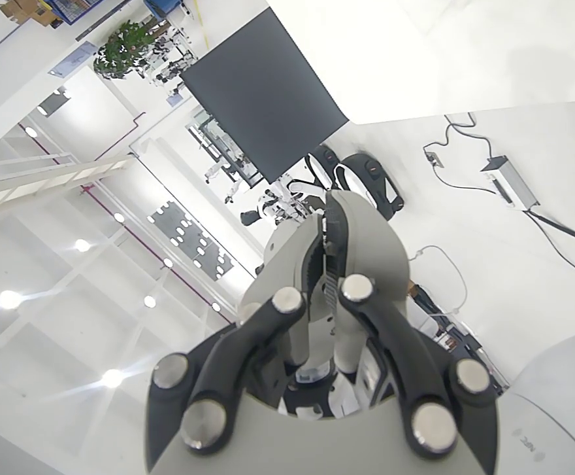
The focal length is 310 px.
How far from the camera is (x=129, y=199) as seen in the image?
21.625ft

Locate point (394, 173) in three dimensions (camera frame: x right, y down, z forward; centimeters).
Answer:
(99.5, -55.3, 264.5)

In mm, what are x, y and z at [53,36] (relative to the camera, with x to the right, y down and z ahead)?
(-2791, -2375, 3630)

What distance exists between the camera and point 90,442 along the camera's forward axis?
3909mm

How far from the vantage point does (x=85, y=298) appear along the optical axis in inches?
196.47

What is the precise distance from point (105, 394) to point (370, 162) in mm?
4551

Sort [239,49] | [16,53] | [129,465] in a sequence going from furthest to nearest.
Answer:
1. [129,465]
2. [16,53]
3. [239,49]

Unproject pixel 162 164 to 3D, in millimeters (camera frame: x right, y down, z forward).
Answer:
(-2365, -1423, 6265)

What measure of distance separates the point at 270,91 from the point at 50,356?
4411 millimetres

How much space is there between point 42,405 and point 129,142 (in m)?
4.37

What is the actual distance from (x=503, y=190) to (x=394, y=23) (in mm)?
1458

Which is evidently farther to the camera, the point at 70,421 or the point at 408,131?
the point at 70,421

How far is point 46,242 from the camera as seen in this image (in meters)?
4.99

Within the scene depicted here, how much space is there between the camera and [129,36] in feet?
15.46

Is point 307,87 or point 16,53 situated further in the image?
point 16,53

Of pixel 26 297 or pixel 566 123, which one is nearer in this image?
pixel 566 123

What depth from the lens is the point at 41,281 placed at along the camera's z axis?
460.2 cm

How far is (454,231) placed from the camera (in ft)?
7.75

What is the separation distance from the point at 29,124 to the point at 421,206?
6.23m

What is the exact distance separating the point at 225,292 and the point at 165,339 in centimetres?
181.2

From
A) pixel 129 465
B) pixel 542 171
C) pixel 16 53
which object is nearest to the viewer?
pixel 542 171

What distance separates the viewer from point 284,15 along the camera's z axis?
1.858 feet

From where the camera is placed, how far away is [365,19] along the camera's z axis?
368mm
